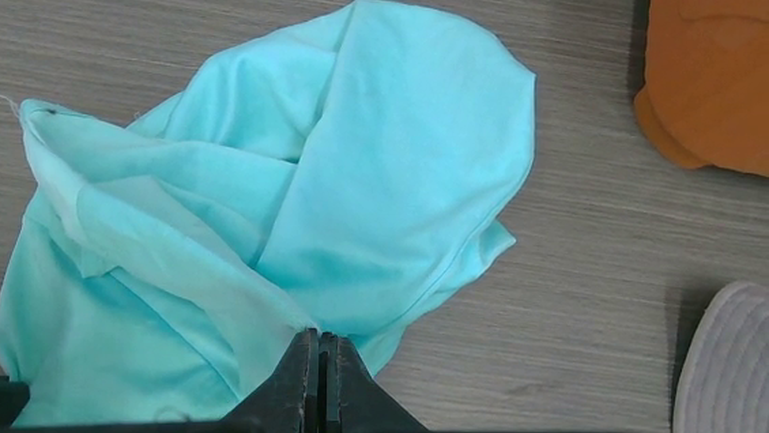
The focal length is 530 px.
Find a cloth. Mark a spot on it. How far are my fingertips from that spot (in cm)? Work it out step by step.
Where the fingertips would meet: at (325, 352), depth ≈ 14.9 cm
Cloth: at (331, 169), depth ≈ 30.8 cm
Ahead = object depth − fingertip depth = 30.8 − 14.9 = 15.9 cm
Right of the fingertips ≈ 0.0 cm
Down from the fingertips ≈ -8.6 cm
Straight-line distance = √(ahead² + right² + down²) = √(15.9² + 0.0² + (-8.6)²) = 18.1 cm
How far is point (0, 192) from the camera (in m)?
0.34
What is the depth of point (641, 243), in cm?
37.0
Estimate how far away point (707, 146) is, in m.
0.34
